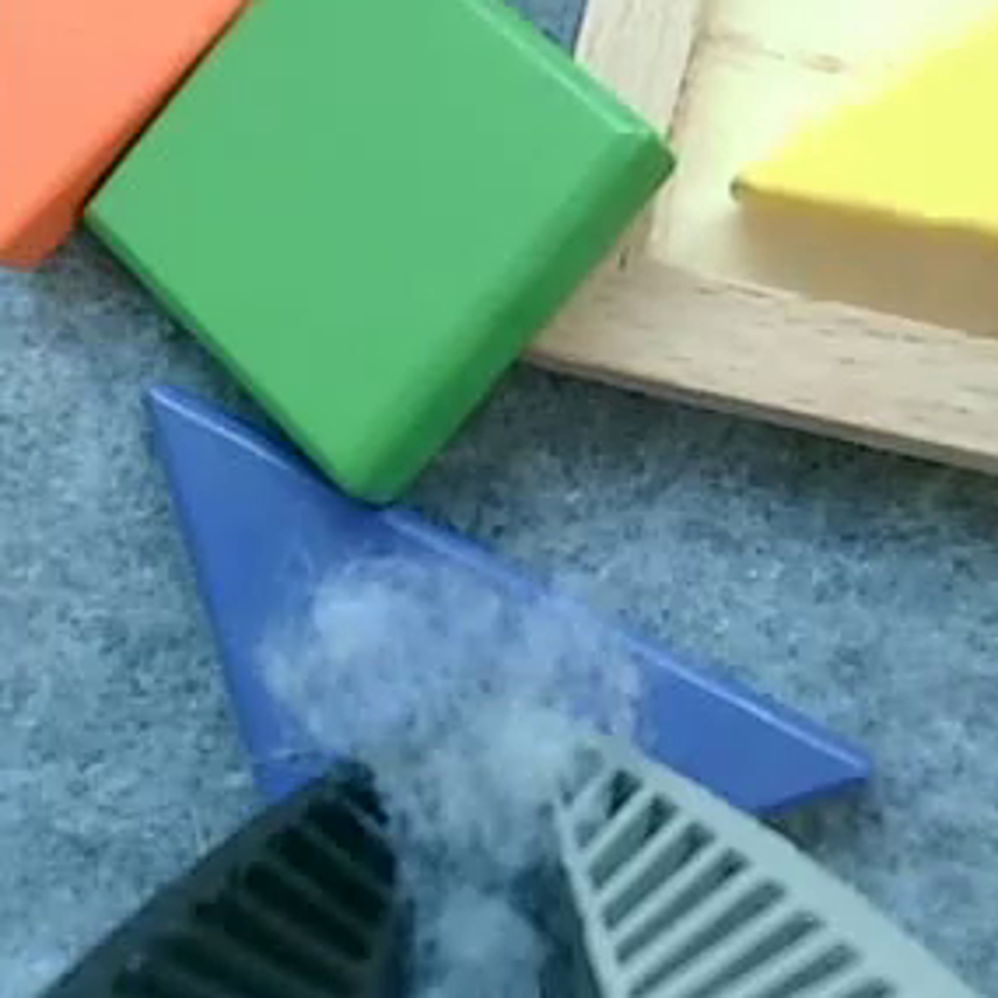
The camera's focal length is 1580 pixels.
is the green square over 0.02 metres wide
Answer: Yes
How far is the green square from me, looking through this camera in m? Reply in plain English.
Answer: Maybe 0.119 metres.
